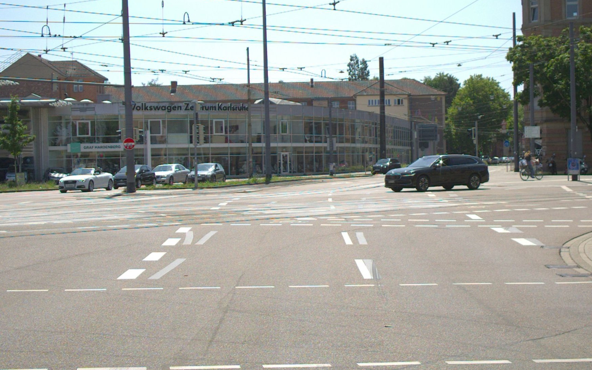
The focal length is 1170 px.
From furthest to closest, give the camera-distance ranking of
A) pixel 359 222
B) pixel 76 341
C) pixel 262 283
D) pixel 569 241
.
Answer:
pixel 359 222 > pixel 569 241 > pixel 262 283 > pixel 76 341

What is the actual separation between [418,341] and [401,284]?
5.05m

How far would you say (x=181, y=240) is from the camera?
74.2 ft

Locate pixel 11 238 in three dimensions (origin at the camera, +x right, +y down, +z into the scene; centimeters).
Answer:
(-560, 105, 2294)

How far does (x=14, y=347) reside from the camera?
9804 millimetres

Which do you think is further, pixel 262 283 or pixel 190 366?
pixel 262 283

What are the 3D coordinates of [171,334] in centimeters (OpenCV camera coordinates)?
(-112, 134, 1052)

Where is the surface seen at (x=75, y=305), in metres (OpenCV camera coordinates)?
(-2.43, 1.32, 12.85)

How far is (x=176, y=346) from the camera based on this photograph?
9.80m

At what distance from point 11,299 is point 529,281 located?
6678 mm

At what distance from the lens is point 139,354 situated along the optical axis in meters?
9.37

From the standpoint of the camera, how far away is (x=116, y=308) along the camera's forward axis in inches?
495

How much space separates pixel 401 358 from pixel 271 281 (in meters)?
6.18

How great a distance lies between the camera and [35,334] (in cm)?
1056

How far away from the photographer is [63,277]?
1612cm

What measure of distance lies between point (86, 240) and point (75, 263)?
14.1 feet

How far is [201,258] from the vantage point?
1895cm

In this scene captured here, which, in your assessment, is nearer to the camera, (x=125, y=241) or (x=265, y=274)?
(x=265, y=274)

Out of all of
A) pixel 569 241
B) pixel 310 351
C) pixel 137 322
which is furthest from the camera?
pixel 569 241

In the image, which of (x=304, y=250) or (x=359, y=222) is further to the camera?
(x=359, y=222)

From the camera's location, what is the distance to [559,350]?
9662 mm

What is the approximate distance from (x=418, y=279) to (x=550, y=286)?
5.83 feet

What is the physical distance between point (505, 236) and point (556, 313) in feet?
37.2
